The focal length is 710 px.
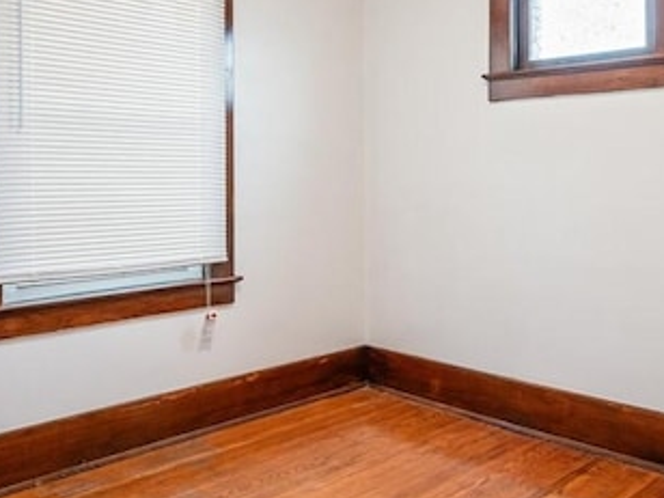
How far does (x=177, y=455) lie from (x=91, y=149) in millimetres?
1277

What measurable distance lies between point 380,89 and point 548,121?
3.47ft

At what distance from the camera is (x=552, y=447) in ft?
9.76

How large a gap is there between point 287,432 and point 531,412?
1082 millimetres

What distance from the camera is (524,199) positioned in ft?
10.2

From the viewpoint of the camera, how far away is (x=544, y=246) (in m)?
3.06

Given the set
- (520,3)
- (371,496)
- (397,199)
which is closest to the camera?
(371,496)

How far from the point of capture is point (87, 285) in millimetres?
2971

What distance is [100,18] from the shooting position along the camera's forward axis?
285cm

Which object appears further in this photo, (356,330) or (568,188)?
(356,330)

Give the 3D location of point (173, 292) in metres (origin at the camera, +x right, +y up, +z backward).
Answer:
(-0.67, -0.18, -3.17)

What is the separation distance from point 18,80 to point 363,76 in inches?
69.3

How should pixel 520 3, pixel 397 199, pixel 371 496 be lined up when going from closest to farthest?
pixel 371 496 < pixel 520 3 < pixel 397 199

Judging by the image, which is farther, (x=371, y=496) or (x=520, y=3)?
(x=520, y=3)

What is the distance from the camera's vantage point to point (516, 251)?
10.4ft

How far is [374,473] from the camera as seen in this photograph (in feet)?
9.15

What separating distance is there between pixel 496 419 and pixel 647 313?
0.91 m

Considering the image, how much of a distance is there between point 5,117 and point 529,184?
2106 millimetres

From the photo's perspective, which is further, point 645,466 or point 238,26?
point 238,26

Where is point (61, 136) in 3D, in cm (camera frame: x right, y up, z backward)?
(-102, 43, -280)

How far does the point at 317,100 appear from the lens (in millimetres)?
3628

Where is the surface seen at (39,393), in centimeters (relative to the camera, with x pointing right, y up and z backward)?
(-108, -53, -284)

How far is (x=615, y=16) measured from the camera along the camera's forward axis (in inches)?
109
